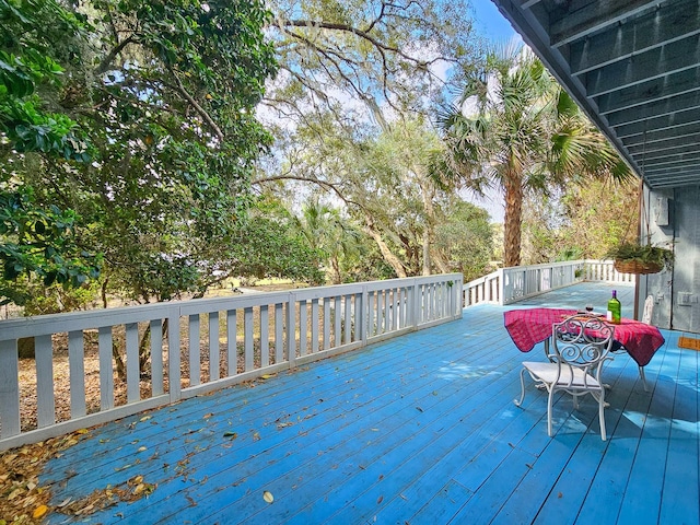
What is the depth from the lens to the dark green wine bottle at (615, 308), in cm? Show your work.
Edge pixels: (614, 289), (614, 323)
True size across the line of sight ≈ 29.1 cm
Size in the image = 323 - 289 = 34 px
Focal length ≈ 330 px
Depth = focal length · true size / size in the image = 330 · 29.1 / 34 = 282.4 cm
